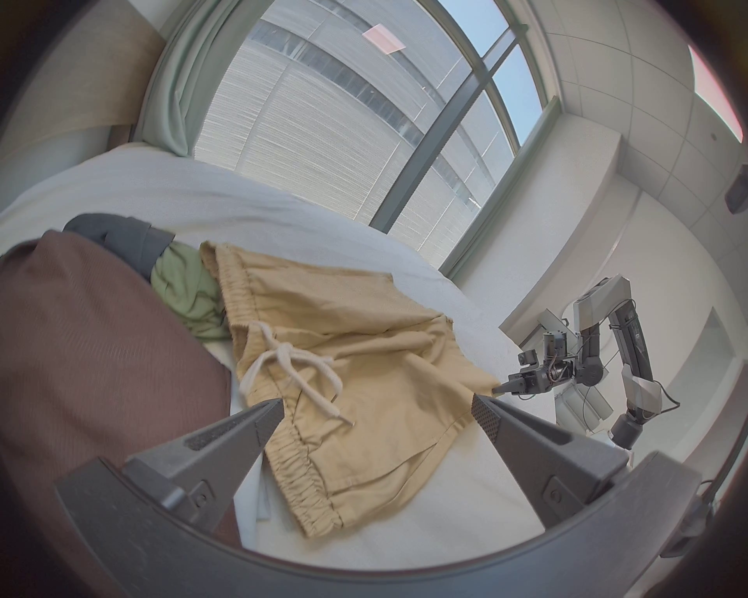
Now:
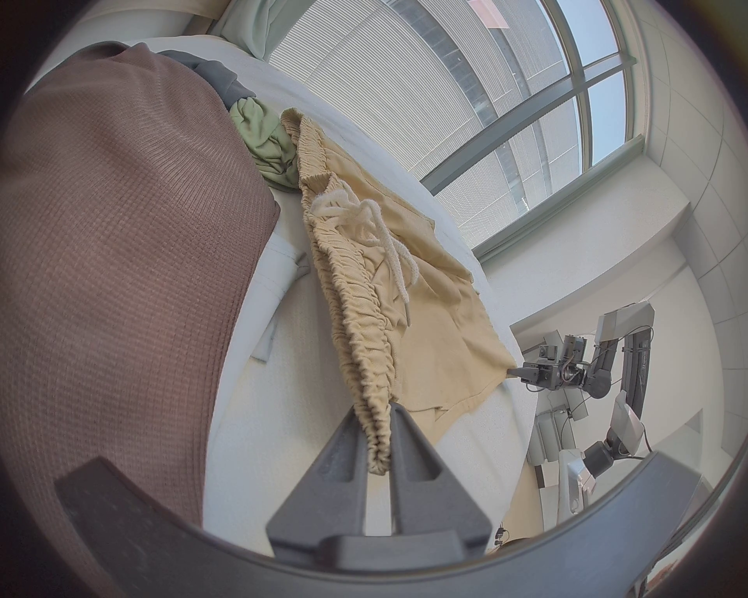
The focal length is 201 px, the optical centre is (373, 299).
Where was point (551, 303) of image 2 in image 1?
[532, 284]
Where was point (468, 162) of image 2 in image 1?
[410, 186]
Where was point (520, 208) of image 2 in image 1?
[471, 208]
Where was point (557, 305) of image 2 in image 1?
[538, 284]
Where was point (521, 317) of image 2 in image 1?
[508, 313]
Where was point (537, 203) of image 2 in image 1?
[486, 198]
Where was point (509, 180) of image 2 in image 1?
[452, 186]
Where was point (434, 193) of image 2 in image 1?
[387, 230]
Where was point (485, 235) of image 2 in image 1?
[448, 248]
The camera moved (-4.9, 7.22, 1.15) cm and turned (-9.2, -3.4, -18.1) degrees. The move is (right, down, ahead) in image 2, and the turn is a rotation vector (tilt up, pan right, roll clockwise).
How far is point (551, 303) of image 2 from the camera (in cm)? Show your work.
In image 1: (532, 284)
Lens distortion: too large to triangulate
Depth: about 149.9 cm
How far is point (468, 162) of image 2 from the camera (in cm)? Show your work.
In image 1: (410, 186)
Lens distortion: too large to triangulate
Depth: about 115.2 cm
